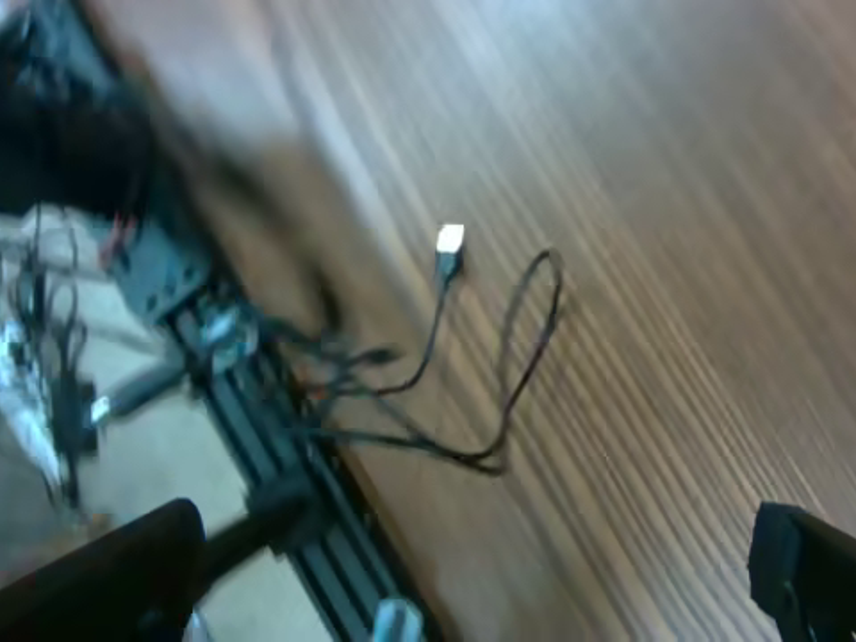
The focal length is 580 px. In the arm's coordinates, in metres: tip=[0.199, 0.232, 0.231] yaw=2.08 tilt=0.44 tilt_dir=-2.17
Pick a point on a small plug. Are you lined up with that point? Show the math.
Small plug: at (450, 238)
Where the gripper would land: (576, 367)
Offset right in the image ≈ -0.076 m
Offset up in the image ≈ 0.075 m
Image right, in the arm's axes = (cos(yaw), sin(yaw)) = (cos(2.08), sin(2.08)) = (-0.487, 0.873)
Image up, in the arm's axes = (-sin(yaw), cos(yaw)) = (-0.873, -0.487)
Move = offset right · image right + offset up · image up = -0.076 · (-0.487, 0.873) + 0.075 · (-0.873, -0.487) = (-0.028, -0.103) m
New position = tip + move = (0.199, 0.232) + (-0.028, -0.103) = (0.171, 0.129) m
Length of the move = √((-0.028)² + (-0.103)²) = 0.107 m
Lined up (within 0.02 m)? 0.107 ≥ 0.02, so no
